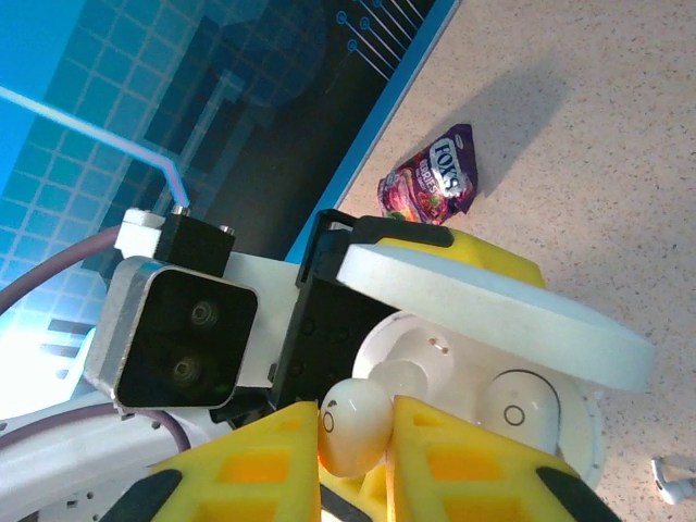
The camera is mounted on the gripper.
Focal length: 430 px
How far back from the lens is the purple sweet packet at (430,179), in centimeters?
54.2 centimeters
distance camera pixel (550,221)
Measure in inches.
18.4 inches
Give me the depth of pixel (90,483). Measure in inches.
10.7 inches
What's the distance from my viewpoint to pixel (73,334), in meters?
0.633 meters
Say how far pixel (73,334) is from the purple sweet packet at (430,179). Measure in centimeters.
56.7 centimeters
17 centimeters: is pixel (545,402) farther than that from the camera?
nope
